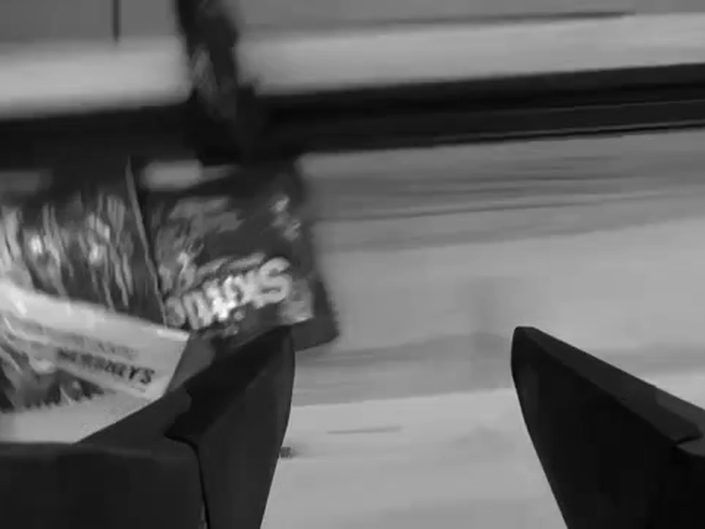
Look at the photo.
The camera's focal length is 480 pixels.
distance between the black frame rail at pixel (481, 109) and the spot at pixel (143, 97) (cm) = 11.9
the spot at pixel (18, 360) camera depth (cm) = 17.5
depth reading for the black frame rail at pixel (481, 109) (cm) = 17.0
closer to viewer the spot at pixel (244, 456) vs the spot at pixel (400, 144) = spot at pixel (244, 456)
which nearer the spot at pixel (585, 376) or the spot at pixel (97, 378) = spot at pixel (585, 376)
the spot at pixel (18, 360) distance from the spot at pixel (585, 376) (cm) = 18.9
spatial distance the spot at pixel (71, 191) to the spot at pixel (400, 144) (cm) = 12.0
